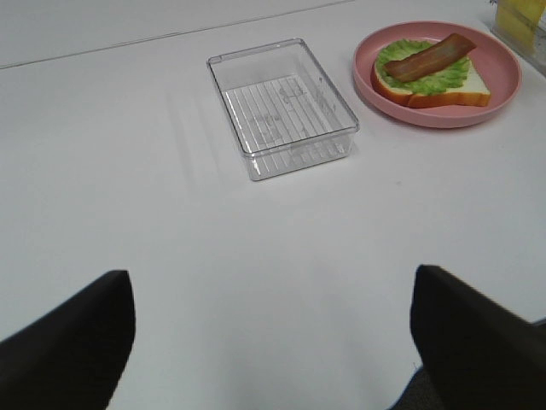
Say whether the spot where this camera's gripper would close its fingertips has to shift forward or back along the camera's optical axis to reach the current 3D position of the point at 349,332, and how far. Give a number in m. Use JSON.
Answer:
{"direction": "forward", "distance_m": 0.238}

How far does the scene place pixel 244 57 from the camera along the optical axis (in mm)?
559

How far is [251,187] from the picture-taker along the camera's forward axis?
468mm

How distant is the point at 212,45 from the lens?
0.656m

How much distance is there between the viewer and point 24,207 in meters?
0.461

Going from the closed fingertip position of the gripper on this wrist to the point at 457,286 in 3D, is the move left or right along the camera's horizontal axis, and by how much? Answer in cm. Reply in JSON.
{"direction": "right", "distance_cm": 4.5}

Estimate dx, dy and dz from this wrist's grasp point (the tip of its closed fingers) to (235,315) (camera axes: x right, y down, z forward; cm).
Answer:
(-3.2, 8.2, 25.2)

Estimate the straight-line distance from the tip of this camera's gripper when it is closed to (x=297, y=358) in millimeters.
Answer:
252

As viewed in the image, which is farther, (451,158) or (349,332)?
(451,158)

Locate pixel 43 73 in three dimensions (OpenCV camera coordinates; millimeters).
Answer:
(-334, -166, 624)

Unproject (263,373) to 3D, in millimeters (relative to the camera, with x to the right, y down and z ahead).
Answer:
(-7, 150, 340)

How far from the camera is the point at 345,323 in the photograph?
36.4 centimetres

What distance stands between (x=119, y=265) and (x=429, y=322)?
35.7 centimetres

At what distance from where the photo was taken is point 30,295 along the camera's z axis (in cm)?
39.3

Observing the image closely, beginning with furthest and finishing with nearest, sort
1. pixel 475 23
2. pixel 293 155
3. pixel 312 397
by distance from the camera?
pixel 475 23, pixel 293 155, pixel 312 397

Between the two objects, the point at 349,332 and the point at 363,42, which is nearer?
the point at 349,332

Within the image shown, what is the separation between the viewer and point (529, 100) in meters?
0.545

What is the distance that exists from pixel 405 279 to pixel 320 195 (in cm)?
12.4

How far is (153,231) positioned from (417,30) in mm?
469

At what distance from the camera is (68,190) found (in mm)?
475

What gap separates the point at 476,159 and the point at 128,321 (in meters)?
0.462

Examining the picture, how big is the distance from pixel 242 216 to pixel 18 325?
22.4 centimetres

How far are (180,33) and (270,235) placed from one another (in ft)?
1.370

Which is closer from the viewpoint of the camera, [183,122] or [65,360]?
[65,360]

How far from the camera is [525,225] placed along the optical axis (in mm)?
423

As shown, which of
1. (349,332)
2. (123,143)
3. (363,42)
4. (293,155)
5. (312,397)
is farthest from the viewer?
(363,42)

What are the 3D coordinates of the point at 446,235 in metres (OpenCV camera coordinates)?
(0.173, 0.048, 0.418)
